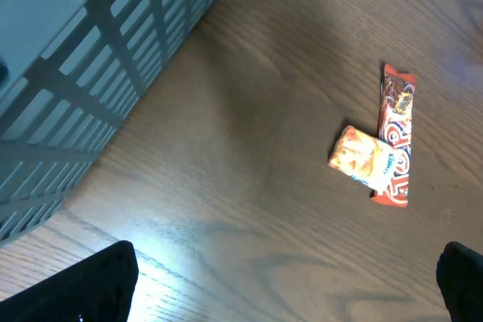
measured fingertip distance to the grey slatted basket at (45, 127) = 6 in.
